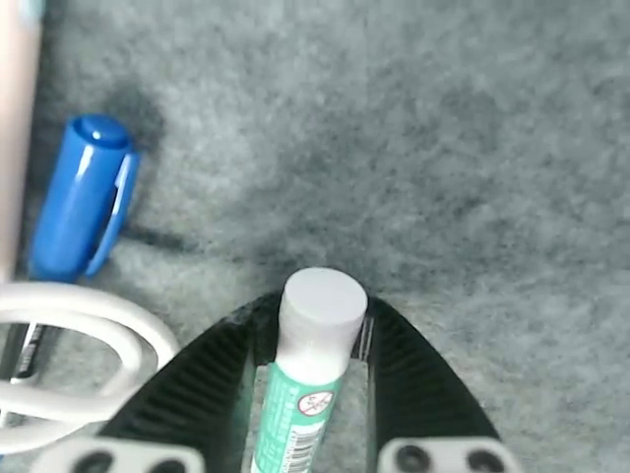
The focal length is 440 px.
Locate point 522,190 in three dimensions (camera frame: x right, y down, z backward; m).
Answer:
(0.049, -0.012, -0.111)

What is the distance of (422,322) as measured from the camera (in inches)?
5.25

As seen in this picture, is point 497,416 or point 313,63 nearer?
point 313,63

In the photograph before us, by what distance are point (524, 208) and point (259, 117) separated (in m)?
0.070

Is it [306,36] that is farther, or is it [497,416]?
[497,416]

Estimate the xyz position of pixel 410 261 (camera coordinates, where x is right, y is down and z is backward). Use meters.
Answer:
(0.024, 0.007, -0.121)

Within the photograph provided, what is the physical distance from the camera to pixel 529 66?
3.78 inches

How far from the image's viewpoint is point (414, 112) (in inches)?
3.93

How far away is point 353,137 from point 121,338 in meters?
0.084

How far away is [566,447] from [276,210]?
0.469 ft

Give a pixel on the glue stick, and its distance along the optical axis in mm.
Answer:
(314,346), 110 mm

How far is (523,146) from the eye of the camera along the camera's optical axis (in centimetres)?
10.5

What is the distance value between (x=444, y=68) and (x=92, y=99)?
3.08 inches

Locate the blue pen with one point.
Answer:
(83,197)

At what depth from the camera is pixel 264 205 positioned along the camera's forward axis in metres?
0.112

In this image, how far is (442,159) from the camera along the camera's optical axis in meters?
0.106

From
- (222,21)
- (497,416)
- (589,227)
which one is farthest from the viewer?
(497,416)

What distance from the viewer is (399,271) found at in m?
0.122

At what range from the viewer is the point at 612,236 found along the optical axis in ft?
0.386
